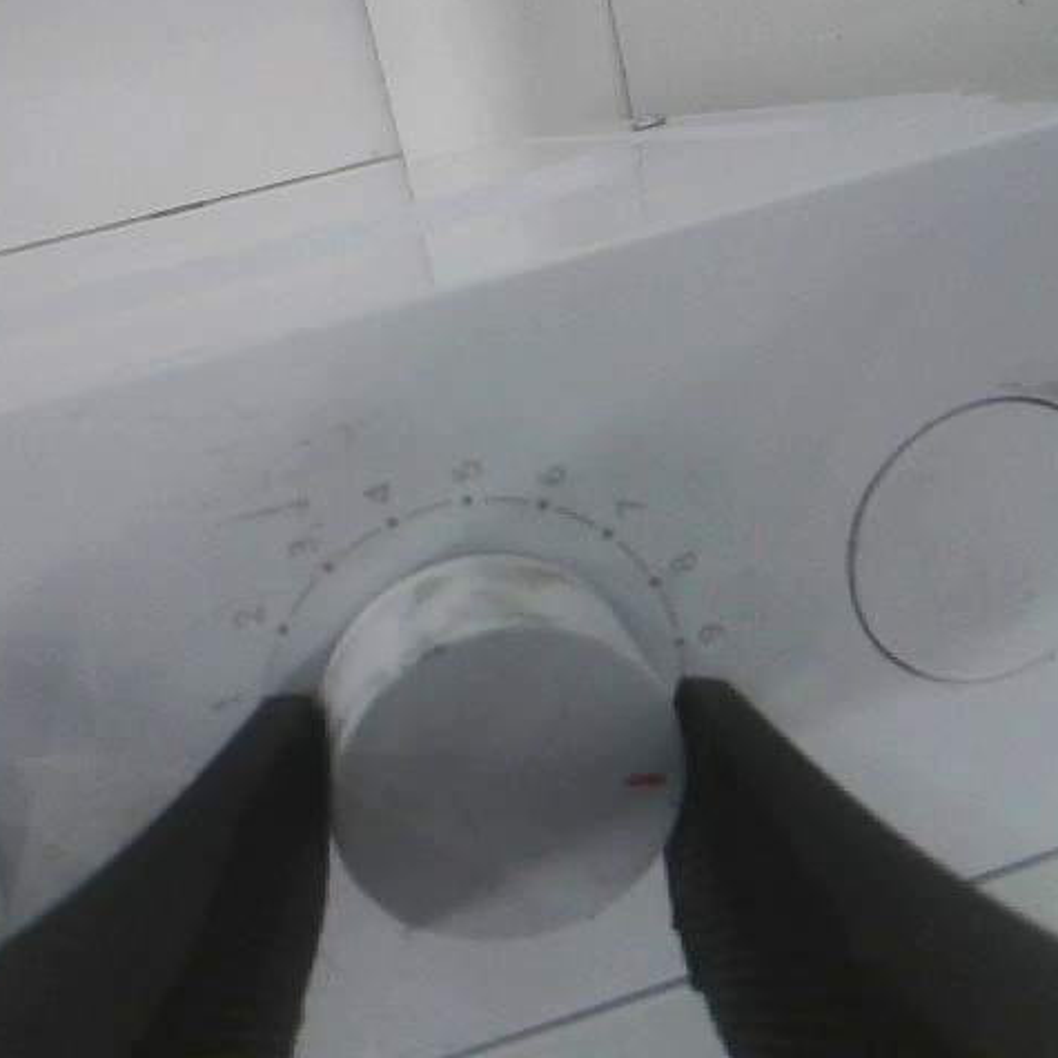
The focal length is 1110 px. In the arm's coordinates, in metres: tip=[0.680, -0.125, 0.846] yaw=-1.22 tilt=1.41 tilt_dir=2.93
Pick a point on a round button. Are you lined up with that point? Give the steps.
Round button: at (987, 535)
Where the gripper would land, going straight down: (473, 772)
Offset right in the image ≈ -0.009 m, after correcting for the viewing angle (in raw pixels, the point is right of the landing spot)
Offset up in the image ≈ -0.002 m
Image right, in the arm's axes = (cos(yaw), sin(yaw)) = (cos(-1.22), sin(-1.22)) = (0.344, -0.939)
Image up, in the arm's axes = (-sin(yaw), cos(yaw)) = (0.939, 0.344)
Move = offset right × image right + offset up × image up = -0.009 × (0.344, -0.939) + (-0.002) × (0.939, 0.344) = (-0.005, 0.008) m
New position = tip + move = (0.680, -0.125) + (-0.005, 0.008) = (0.675, -0.117) m
Length of the move = √((-0.005)² + 0.008²) = 0.009 m
Lined up (within 0.02 m)? 0.009 < 0.02, so yes
